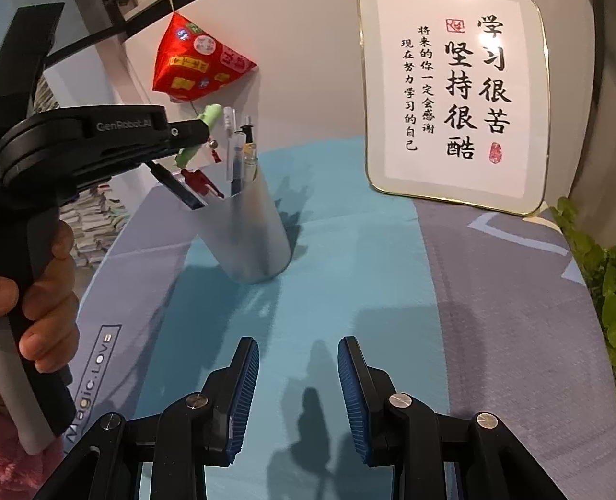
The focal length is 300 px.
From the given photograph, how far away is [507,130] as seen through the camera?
0.217 metres

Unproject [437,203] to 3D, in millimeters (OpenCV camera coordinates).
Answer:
(133, -49, 281)

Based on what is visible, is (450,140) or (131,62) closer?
(450,140)

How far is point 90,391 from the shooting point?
21.9 cm

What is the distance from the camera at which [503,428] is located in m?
0.057

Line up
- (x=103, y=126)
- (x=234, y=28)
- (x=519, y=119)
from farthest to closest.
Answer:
(x=234, y=28)
(x=519, y=119)
(x=103, y=126)

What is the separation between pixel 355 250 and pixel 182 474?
0.776ft

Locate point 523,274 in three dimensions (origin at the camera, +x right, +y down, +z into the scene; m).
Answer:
(0.183, 0.018, 0.202)

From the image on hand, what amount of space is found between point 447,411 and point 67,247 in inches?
9.23

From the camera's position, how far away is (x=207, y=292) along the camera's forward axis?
275 millimetres

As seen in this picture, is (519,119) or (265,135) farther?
(265,135)

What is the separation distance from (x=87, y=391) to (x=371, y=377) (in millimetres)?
303

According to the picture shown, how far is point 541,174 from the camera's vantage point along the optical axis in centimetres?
21.3

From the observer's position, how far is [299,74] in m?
0.527

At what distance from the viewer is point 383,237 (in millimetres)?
269

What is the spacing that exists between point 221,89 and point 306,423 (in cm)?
64.2

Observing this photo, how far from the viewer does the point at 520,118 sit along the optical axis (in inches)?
8.08

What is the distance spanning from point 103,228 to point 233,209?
3.833ft

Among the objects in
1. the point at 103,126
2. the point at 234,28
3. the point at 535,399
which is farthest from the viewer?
the point at 234,28

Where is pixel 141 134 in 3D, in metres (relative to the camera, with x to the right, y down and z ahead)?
(-0.074, -0.053, 0.110)

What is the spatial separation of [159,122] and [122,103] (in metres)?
0.611

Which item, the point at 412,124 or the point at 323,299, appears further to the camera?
the point at 412,124

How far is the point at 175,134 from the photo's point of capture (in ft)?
0.509
